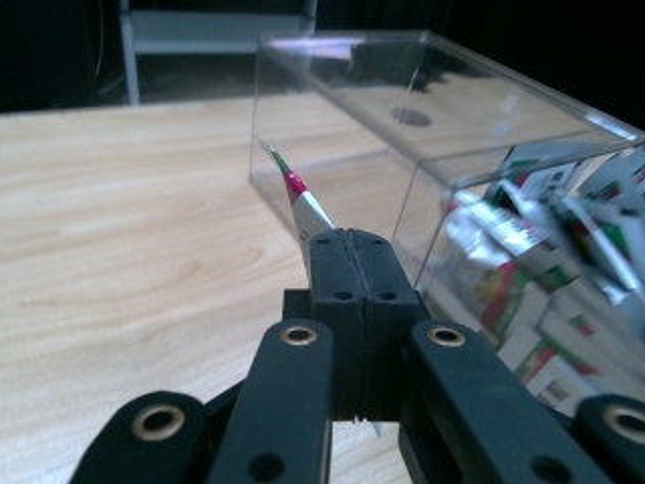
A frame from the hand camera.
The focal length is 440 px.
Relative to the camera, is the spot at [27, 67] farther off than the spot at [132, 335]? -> Yes
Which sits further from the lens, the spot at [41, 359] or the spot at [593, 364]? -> spot at [41, 359]
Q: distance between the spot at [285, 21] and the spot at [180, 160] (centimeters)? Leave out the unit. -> 164.2
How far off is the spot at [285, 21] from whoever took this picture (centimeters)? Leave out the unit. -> 177.6
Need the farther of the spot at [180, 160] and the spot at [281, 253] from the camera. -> spot at [180, 160]
